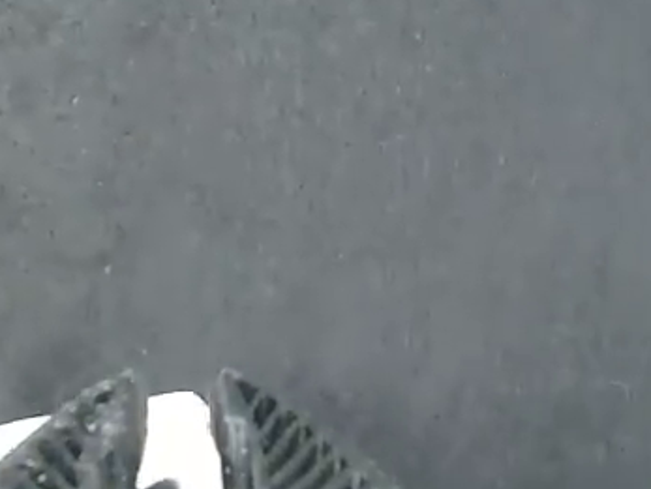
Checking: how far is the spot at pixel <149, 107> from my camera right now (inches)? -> 6.7 inches
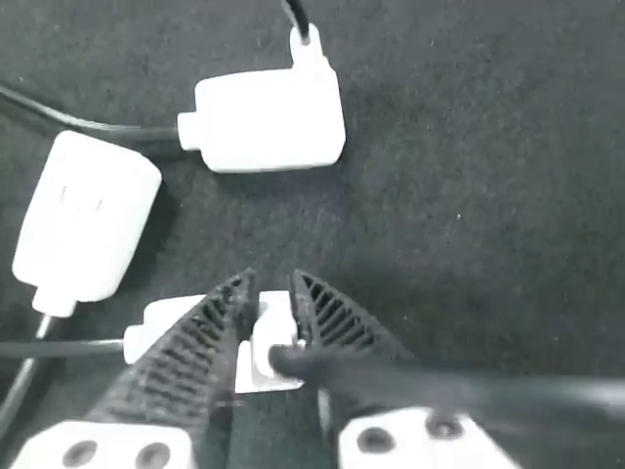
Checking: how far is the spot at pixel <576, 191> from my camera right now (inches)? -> 6.6 inches
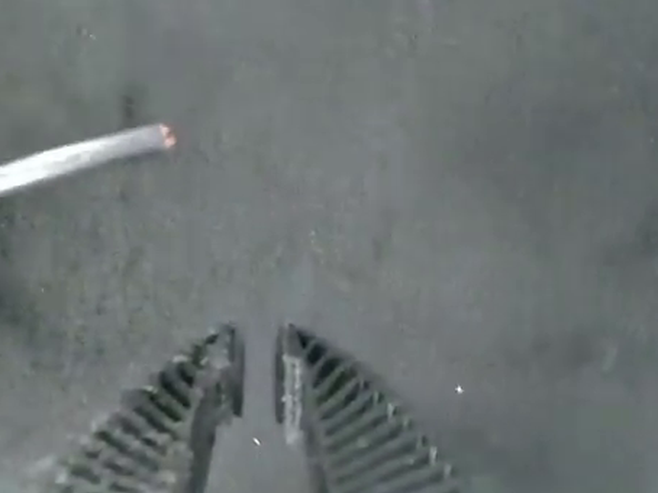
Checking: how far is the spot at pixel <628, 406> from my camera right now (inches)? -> 10.0 inches
